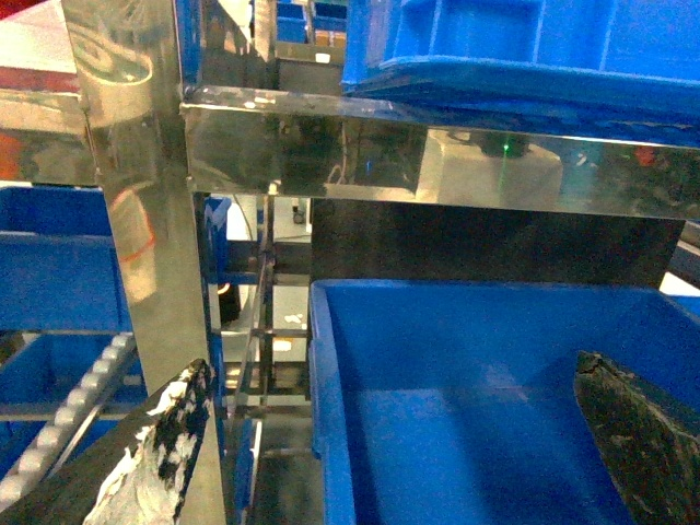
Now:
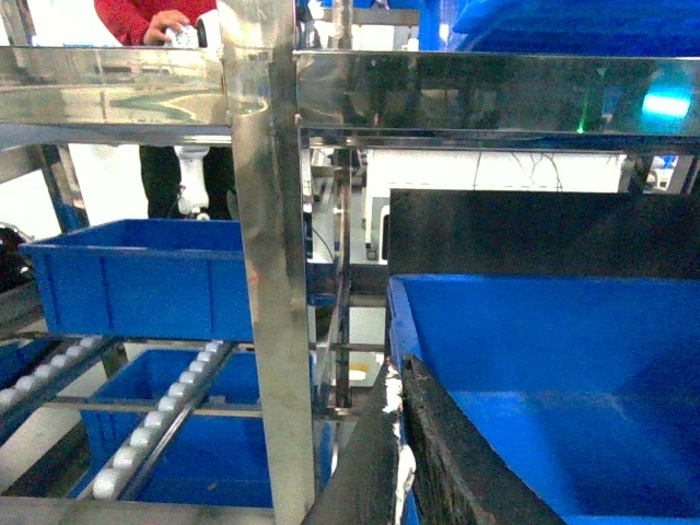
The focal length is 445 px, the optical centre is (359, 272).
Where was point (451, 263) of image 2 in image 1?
[374, 267]
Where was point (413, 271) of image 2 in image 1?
[337, 275]
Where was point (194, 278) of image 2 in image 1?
[95, 267]
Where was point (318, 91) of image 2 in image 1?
[214, 148]
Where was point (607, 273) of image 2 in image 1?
[523, 278]
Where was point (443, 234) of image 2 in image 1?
[367, 238]
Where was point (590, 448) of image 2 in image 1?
[498, 445]
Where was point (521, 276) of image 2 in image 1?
[443, 281]
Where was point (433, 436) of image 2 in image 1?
on the gripper
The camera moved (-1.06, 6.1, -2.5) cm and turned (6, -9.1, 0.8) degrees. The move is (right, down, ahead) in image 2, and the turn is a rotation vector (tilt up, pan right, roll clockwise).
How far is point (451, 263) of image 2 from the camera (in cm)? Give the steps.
Match in image 1: (374, 267)
Lens distortion: small
Without the rotation = (374, 267) rotated by (-6, 9.1, -0.8) degrees = (446, 313)
Disparity in y = 313 - 263 = 50 px
Pixels from centre = 313 - 272 = 41 px
Depth = (focal length · move down - pixels from centre · move ahead) / disparity = (445 · 6.1 - 41 · (-2.5)) / 50 = (2714.5 - (-102.5)) / 50 = 2817 / 50 = 56.3 cm
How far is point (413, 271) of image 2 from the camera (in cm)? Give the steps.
Match in image 1: (337, 275)
Lens distortion: small
Without the rotation = (337, 275) rotated by (-6, 9.1, -0.8) degrees = (408, 322)
Disparity in y = 322 - 271 = 51 px
Pixels from centre = 322 - 272 = 50 px
Depth = (focal length · move down - pixels from centre · move ahead) / disparity = (445 · 6.1 - 50 · (-2.5)) / 51 = (2714.5 - (-125)) / 51 = 2839.5 / 51 = 55.7 cm
